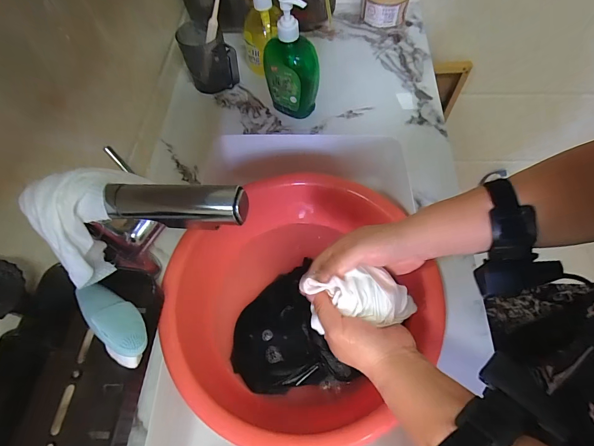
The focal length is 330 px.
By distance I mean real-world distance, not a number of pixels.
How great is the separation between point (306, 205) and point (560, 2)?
0.705 metres

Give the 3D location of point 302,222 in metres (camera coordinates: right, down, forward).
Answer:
(0.010, -0.002, 0.565)

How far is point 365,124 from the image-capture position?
22.67 inches

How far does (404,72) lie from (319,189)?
0.312 meters

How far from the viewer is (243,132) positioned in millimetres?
581

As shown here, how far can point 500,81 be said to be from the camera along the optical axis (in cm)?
86.7

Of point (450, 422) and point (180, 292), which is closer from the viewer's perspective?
point (450, 422)

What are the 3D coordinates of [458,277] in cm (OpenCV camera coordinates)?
(21.6, 7.2, 44.1)

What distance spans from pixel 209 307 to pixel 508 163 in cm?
116.7

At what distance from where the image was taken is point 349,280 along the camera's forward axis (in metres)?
0.346

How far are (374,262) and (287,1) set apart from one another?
0.362 metres

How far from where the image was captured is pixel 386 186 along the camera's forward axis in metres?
0.639

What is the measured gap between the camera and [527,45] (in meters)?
0.778

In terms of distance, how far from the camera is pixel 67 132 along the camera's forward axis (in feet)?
1.908

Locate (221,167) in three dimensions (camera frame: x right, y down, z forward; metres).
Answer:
(-0.142, -0.105, 0.622)

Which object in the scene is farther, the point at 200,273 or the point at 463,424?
the point at 200,273

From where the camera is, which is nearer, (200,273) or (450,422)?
(450,422)

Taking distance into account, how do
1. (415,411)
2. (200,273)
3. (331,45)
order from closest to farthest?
(415,411), (200,273), (331,45)

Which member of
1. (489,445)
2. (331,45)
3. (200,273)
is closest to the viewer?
(489,445)

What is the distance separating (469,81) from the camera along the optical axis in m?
0.864

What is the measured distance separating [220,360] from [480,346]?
34.0 centimetres

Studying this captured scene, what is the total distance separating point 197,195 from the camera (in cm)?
27.0

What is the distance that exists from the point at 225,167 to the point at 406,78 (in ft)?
1.251
